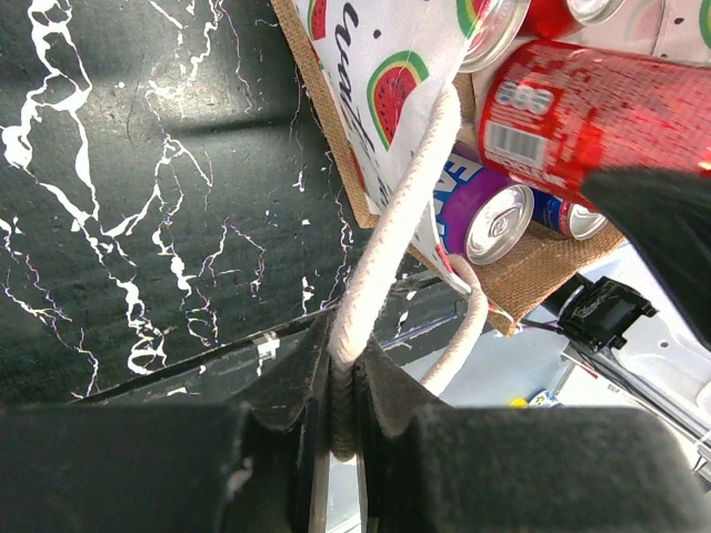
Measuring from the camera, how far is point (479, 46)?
177mm

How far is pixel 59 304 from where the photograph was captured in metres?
0.263

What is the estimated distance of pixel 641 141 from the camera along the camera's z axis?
16.0 centimetres

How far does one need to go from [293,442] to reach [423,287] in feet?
1.408

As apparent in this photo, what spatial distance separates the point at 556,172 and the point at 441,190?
2.78 inches

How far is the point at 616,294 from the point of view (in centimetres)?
48.9

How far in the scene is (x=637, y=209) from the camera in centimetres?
15.9

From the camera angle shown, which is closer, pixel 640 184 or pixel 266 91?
pixel 640 184

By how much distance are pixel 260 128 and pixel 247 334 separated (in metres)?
0.173

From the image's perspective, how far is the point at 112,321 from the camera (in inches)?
11.36

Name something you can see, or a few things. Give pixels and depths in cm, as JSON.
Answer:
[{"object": "others", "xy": [578, 111], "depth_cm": 17.5}]

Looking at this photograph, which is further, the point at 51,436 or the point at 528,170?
the point at 528,170

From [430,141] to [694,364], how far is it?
0.454 metres

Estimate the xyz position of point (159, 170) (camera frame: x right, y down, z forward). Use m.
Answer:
(-0.109, -0.057, 0.250)

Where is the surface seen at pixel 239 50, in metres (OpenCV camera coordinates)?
(-0.059, -0.120, 0.237)

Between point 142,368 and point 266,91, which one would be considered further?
point 142,368

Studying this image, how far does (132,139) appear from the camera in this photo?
0.234m

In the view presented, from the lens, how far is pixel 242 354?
37.8 cm
